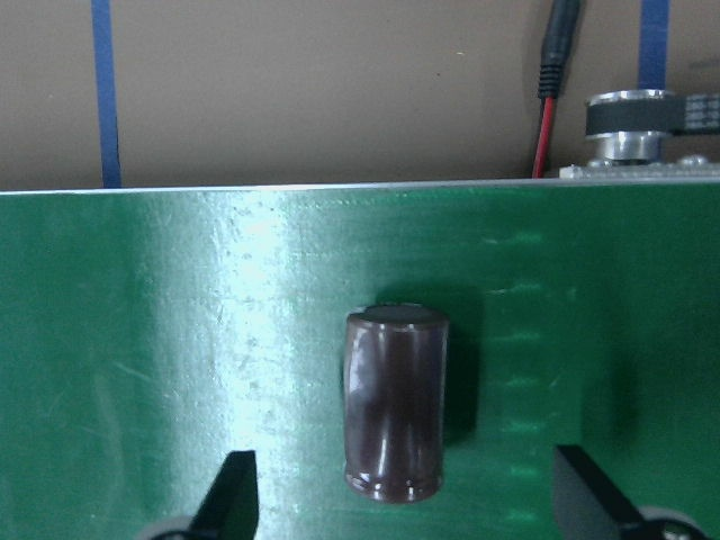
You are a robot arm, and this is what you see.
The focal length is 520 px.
Input: What's the straight-line gap from fingertip to the capacitor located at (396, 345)? Give it in millimeters. Number only.
Output: 40
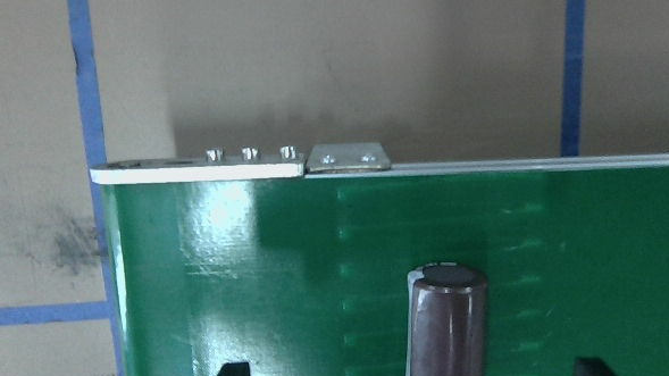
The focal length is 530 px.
Input: What's the straight-line gap from fingertip to the capacitor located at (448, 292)? Give it in millimeters. Number only.
Output: 44
